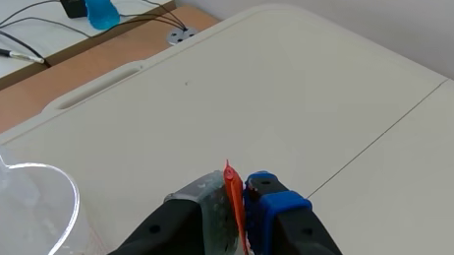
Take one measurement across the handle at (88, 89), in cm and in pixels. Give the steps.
True size ~ 12.2 cm
Edges: (43, 113), (142, 63)
Size in the image = sqrt((142 - 43)**2 + (113 - 63)**2) = 111 px
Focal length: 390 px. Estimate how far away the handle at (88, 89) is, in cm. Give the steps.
Distance from the camera = focal length * true size / size in the image = 390 * 12.2 / 111 = 42.9 cm
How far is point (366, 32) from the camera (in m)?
0.616
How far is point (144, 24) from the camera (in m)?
0.901
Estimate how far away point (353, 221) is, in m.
0.301
